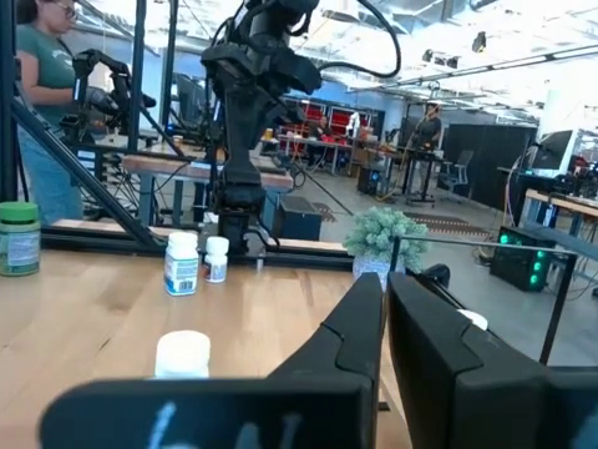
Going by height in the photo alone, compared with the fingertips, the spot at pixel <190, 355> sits lower.
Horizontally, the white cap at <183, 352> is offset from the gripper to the left.
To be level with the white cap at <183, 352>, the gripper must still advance 153 mm.
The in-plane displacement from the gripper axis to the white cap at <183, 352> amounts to 137 mm left and 141 mm down.
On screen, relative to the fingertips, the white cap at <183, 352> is lower.
